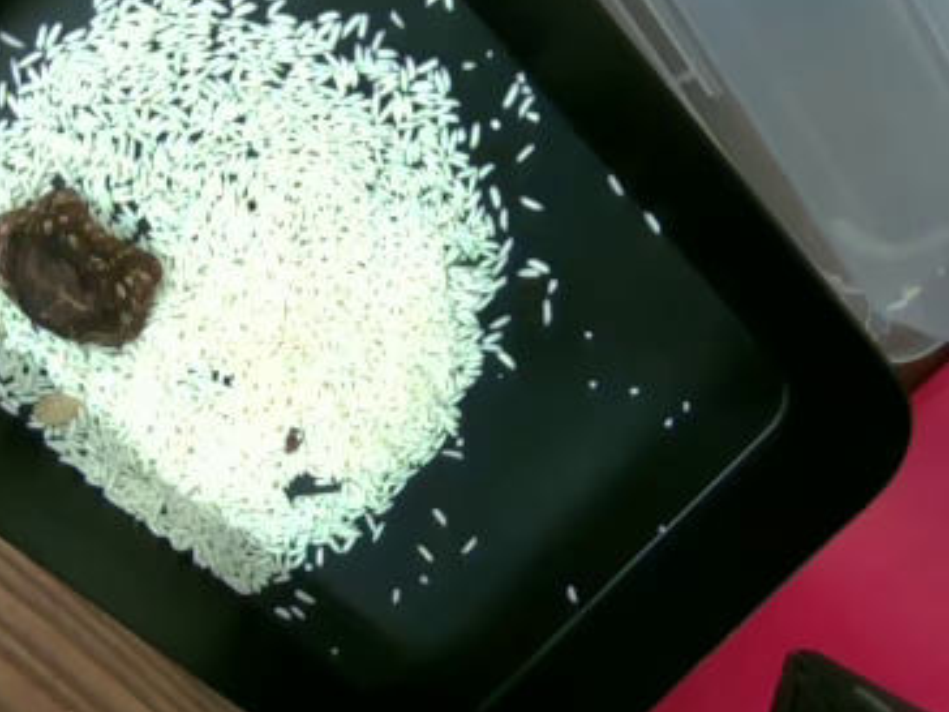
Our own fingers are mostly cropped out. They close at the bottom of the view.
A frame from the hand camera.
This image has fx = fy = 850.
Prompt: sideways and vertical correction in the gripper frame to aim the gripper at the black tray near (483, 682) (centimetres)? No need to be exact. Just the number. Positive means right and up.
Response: (+4, -14)

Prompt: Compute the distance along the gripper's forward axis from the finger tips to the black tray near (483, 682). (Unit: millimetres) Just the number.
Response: 141

